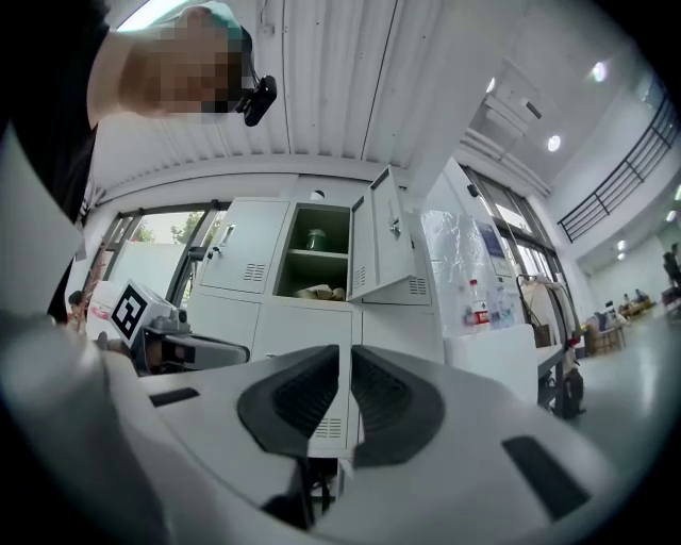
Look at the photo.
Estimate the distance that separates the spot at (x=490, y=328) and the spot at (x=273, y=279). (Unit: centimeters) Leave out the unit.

84.4

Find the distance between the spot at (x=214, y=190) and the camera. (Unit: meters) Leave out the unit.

1.448

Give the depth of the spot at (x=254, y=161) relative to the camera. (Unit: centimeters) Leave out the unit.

135.5

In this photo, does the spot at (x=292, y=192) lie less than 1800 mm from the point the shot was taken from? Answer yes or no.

yes

